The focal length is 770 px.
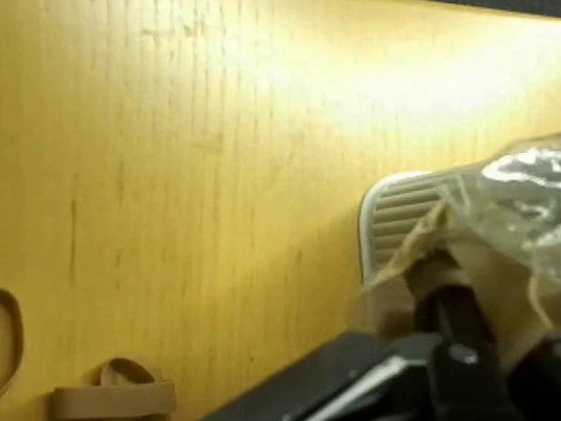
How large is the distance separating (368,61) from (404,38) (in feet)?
0.08

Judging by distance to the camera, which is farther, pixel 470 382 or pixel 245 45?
pixel 245 45

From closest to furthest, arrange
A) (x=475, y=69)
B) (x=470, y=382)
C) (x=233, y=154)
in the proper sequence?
(x=470, y=382) → (x=233, y=154) → (x=475, y=69)

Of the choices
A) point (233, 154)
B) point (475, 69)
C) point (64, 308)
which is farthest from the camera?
point (475, 69)

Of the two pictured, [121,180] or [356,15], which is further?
[356,15]

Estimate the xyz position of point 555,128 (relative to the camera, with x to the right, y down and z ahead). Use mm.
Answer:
(153, -46, 419)

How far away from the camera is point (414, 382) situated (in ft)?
0.40

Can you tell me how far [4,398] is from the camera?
329 mm

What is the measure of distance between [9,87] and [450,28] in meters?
0.22

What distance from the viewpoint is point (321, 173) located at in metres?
0.38

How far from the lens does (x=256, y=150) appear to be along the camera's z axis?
0.37 m

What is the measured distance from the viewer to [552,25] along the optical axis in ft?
1.40

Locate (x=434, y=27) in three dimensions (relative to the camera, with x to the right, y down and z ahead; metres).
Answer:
(0.082, -0.097, 0.406)

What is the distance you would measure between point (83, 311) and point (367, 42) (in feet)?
0.63

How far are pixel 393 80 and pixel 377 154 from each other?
0.132 feet

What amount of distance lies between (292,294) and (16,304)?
12.2 centimetres

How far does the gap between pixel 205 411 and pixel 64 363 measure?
0.07 meters

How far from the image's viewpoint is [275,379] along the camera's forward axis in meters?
0.12

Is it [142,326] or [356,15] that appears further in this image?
[356,15]

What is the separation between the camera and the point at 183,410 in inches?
13.73

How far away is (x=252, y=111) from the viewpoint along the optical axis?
0.38m

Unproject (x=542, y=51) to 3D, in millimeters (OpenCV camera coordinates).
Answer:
(147, -89, 422)

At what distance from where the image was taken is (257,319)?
14.28 inches
